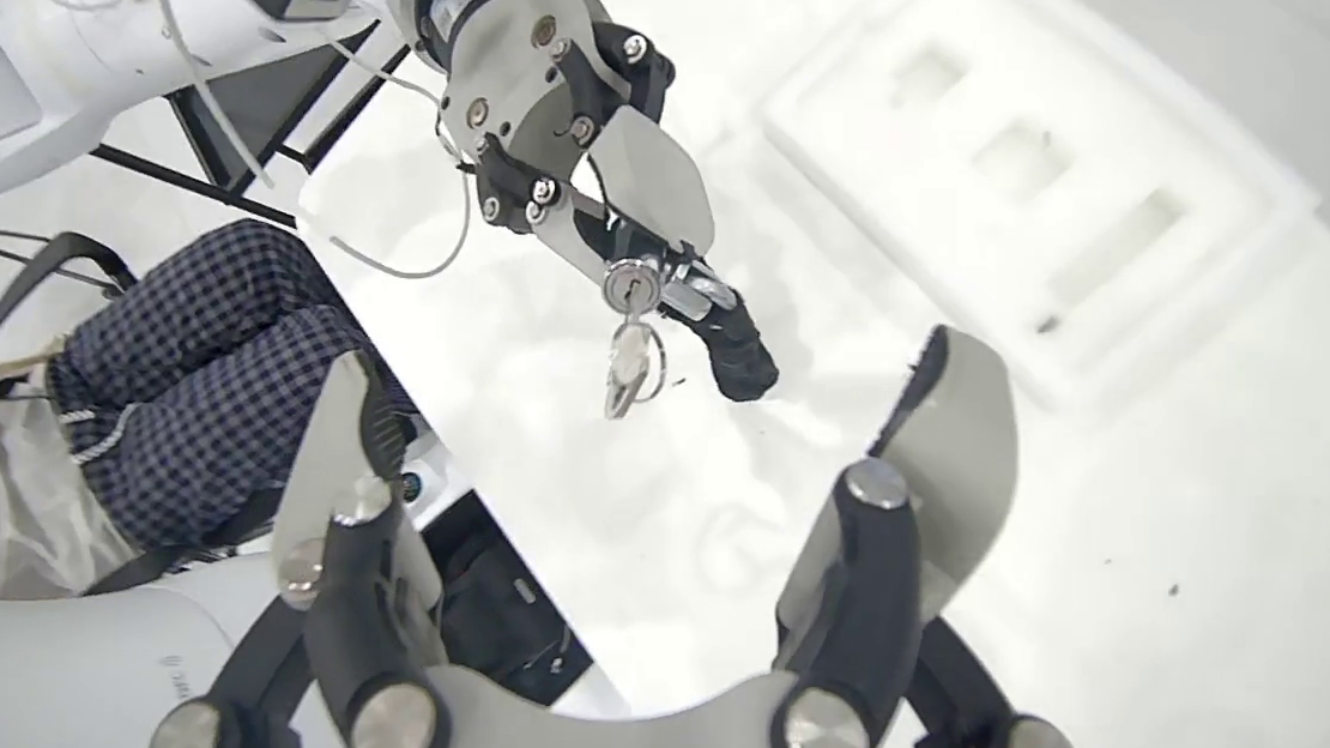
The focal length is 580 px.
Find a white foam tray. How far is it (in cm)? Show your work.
Pixel: (1074, 204)
Endpoints: (864, 9), (1209, 327)
Size in the image = √((1209 - 864)² + (327 - 9)²) = 469 px
Physical size ≈ 33.1 cm
Depth = focal length · physical size / size in the image = 580 · 33.1 / 469 = 40.9 cm
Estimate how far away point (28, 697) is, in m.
0.264
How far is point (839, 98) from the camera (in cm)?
42.9
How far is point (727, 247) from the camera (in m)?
0.481
